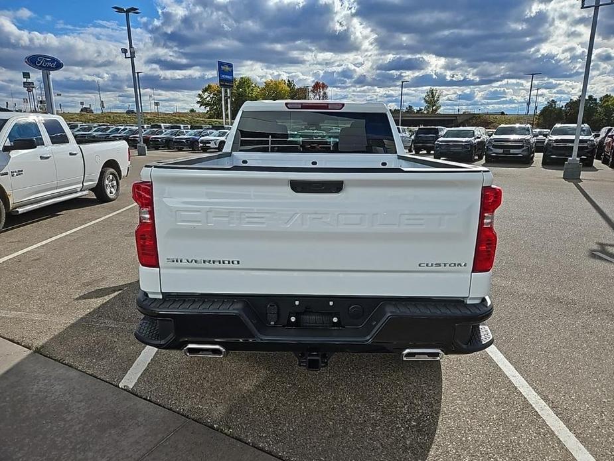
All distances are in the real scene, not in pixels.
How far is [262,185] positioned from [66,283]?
12.9 ft

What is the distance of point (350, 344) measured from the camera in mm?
2604

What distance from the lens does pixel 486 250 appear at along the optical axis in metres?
2.57

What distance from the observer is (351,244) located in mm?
2557

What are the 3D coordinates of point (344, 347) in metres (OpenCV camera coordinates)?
(0.23, 0.71, 2.62)

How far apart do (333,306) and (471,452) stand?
3.93 ft

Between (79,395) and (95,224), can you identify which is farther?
(95,224)

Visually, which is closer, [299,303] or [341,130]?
[299,303]

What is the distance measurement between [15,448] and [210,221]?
182cm

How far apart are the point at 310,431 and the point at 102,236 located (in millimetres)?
5811

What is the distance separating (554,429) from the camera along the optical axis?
2783 millimetres

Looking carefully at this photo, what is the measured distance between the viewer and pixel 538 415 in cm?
292

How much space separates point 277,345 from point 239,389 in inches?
31.5

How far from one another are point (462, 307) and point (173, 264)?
1.76m

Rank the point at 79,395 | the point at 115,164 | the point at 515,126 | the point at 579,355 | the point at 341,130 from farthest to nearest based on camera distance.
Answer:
the point at 515,126 > the point at 115,164 > the point at 341,130 > the point at 579,355 > the point at 79,395

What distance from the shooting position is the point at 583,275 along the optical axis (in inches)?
219

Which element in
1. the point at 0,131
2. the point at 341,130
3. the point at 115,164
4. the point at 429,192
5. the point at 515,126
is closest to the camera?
the point at 429,192

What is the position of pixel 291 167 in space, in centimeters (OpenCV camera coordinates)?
(-9, -37, 256)

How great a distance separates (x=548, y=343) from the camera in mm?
3850

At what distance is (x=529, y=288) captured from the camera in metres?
5.13

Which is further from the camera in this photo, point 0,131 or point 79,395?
point 0,131

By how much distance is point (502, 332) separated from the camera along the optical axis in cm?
408

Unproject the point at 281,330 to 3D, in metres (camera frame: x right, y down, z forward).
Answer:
(-0.16, 0.62, 2.67)
